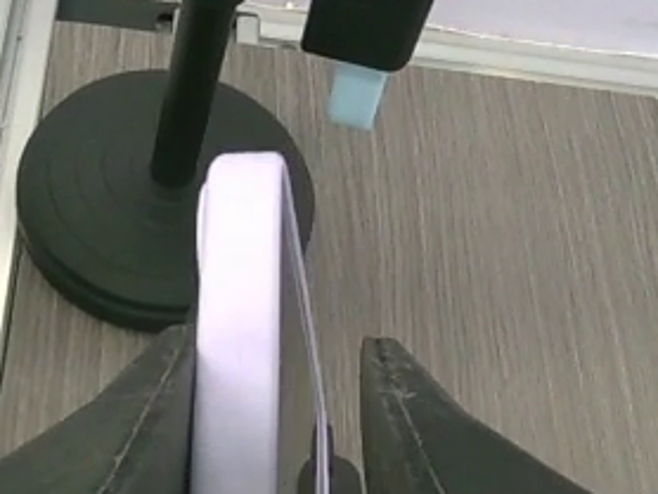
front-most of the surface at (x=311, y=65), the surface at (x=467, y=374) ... the surface at (x=467, y=374)
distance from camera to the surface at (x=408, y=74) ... 42.1cm
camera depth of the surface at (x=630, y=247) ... 39.8cm
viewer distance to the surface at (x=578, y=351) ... 36.5cm
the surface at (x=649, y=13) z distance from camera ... 50.7cm
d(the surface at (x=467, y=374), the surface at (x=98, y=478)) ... 27.4cm
